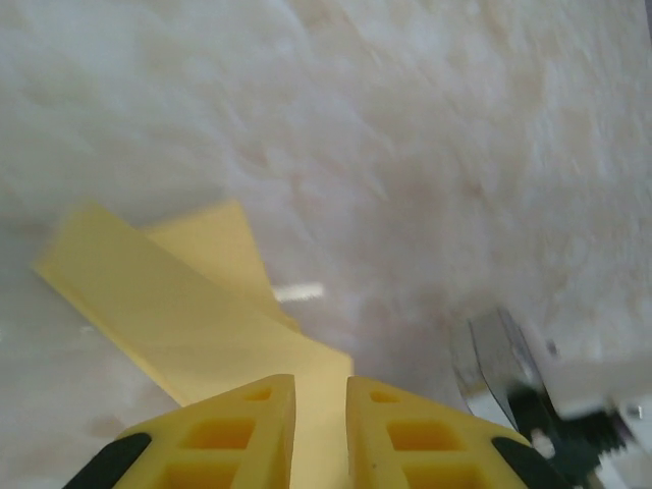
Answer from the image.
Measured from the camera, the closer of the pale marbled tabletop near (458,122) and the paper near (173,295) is the paper.
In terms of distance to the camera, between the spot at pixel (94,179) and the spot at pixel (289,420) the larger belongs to the spot at pixel (94,179).
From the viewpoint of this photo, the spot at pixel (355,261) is 19.6 cm away.
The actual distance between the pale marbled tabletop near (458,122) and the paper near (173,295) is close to 20.3 cm.
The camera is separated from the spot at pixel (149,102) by 14.9 cm.
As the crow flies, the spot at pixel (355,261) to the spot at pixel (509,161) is 15.8 cm.
